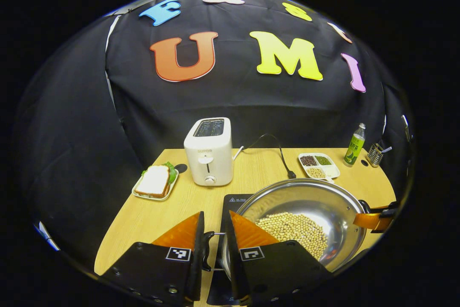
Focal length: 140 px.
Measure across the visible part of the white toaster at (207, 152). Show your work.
Real size ≈ 11.3 cm
Edges: (186, 153), (231, 151)
Size in the image = √((231 − 186)² + (153 − 151)²) = 45 px
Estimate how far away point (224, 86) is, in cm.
49.1
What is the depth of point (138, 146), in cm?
65.3
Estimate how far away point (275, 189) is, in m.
0.199
